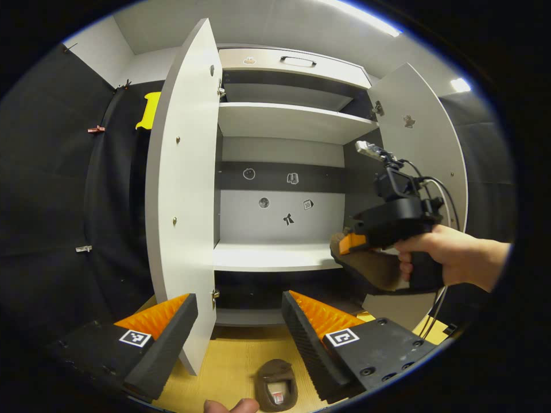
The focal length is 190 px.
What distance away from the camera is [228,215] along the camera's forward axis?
652 mm

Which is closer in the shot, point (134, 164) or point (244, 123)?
point (244, 123)

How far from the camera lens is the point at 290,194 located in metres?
0.692

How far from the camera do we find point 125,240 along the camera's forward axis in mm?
677

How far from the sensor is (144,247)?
72.0 cm

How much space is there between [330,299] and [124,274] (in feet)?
3.241

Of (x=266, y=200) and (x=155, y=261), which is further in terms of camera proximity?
(x=266, y=200)

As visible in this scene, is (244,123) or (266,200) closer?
(244,123)

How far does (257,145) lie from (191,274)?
0.576m

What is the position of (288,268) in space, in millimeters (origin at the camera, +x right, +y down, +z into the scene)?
(37, 167, 419)

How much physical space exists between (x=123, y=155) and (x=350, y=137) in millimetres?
1043

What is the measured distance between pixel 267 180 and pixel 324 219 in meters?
0.286

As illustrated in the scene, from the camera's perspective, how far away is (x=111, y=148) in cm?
61.7

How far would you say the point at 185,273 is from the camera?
20.1 cm

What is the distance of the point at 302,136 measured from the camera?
2.106 ft

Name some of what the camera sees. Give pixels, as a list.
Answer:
- floor [234,361]

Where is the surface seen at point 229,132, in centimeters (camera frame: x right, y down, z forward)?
(-15.3, -29.8, 58.5)

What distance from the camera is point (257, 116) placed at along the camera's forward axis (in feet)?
1.525
